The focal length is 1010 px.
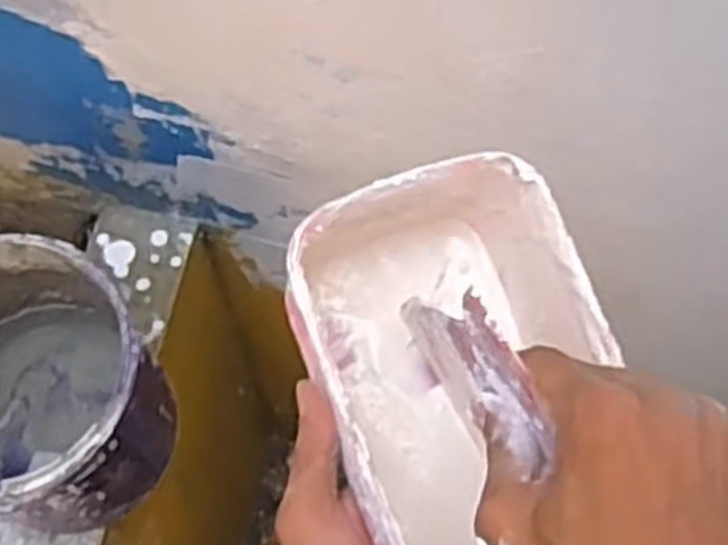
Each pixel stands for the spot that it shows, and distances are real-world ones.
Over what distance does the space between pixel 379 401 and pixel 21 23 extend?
0.419 meters

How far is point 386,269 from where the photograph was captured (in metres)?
0.457

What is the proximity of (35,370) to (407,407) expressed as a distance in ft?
1.668

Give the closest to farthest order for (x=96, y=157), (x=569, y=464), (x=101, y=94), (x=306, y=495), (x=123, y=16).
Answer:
(x=569, y=464) < (x=306, y=495) < (x=123, y=16) < (x=101, y=94) < (x=96, y=157)

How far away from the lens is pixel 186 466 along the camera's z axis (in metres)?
1.008

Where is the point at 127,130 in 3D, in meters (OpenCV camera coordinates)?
(-0.187, -0.111, 0.799)

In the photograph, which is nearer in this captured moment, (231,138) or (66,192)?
(231,138)

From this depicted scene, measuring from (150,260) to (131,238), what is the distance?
0.032m

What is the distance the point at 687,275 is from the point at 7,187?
620 mm

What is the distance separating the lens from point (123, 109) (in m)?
0.769

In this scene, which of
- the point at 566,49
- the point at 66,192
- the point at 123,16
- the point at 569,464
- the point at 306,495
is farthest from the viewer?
the point at 66,192

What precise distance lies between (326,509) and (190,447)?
61.6cm

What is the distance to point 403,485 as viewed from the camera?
0.440m

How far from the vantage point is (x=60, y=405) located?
838 mm

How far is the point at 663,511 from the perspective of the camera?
12.23 inches

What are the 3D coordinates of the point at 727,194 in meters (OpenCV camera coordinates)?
(0.247, -0.053, 0.703)

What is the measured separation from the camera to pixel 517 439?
35.8 centimetres

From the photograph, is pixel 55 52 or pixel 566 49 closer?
pixel 566 49

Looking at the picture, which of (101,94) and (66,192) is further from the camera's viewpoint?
(66,192)

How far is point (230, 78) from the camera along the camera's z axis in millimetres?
691

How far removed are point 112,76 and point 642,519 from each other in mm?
539

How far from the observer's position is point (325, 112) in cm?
69.6

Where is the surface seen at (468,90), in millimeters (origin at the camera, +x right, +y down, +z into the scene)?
(64, -112, 636)
